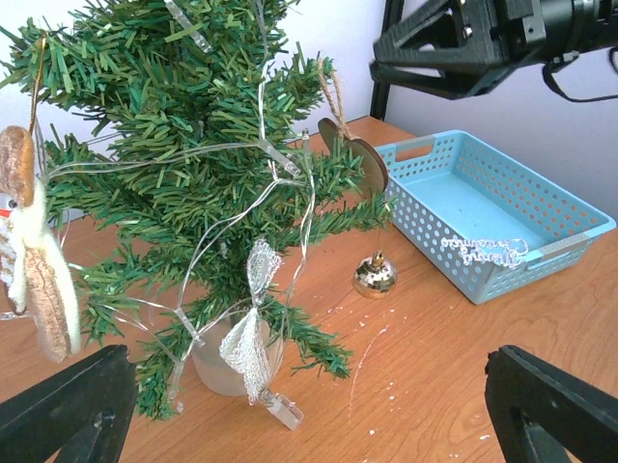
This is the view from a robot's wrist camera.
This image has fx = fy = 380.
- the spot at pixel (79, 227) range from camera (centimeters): 57.3
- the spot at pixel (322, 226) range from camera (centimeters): 29.3
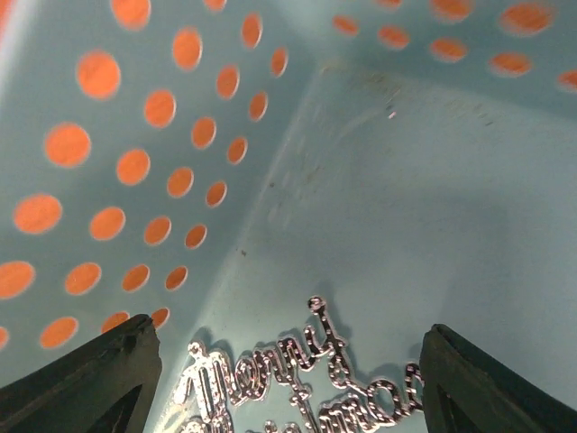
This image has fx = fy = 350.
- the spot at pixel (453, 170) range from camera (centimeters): 10.4
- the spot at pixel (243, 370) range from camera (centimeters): 12.2
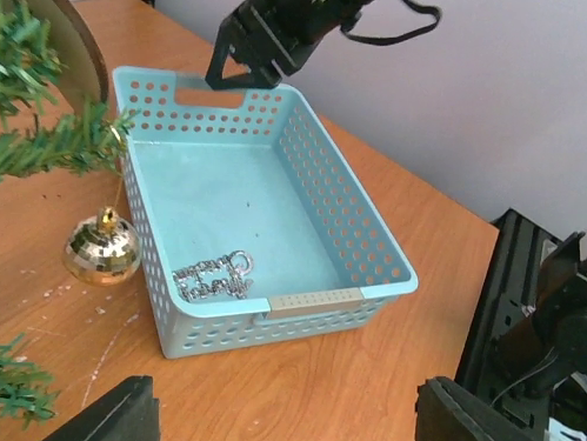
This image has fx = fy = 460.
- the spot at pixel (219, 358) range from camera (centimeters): 36.3
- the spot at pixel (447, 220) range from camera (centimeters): 62.9
